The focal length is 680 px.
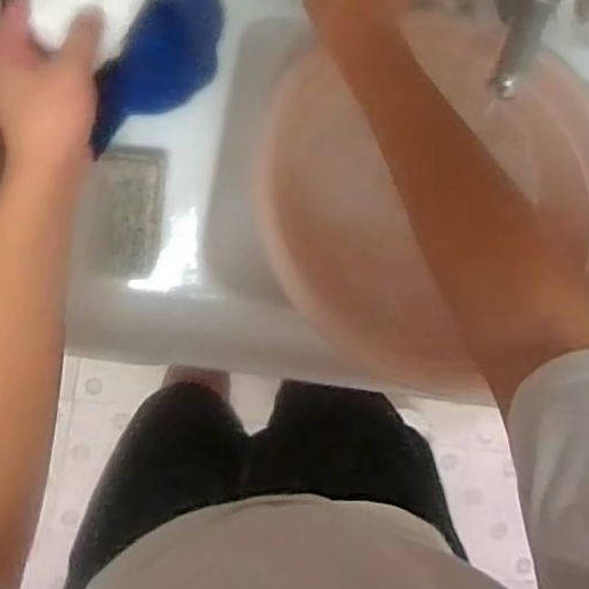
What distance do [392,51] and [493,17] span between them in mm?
192

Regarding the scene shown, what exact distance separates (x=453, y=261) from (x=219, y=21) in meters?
0.328

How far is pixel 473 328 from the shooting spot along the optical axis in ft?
1.441

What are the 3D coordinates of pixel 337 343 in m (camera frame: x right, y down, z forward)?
(0.039, 0.039, 0.634)

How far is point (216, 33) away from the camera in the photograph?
1.984 feet

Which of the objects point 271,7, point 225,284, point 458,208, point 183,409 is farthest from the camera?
point 183,409

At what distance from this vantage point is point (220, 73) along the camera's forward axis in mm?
620

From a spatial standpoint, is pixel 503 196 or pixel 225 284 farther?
pixel 225 284

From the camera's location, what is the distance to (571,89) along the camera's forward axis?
0.620 m

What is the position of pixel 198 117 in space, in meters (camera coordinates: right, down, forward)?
(-0.093, -0.172, 0.633)

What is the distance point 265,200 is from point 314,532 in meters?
0.287

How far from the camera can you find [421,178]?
460mm

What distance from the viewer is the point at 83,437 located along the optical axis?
1.459 meters

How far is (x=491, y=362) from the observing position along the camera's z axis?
0.429 m

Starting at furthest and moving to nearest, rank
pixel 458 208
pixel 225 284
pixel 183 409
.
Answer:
pixel 183 409
pixel 225 284
pixel 458 208

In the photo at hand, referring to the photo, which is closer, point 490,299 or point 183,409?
point 490,299

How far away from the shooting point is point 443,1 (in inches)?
24.12

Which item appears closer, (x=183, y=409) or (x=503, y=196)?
(x=503, y=196)

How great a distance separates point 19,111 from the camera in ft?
1.398

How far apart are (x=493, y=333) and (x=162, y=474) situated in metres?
0.500

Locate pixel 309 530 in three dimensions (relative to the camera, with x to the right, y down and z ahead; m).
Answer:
(0.011, 0.155, 0.509)

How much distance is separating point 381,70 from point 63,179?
23.5cm

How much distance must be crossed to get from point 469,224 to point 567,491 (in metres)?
0.170
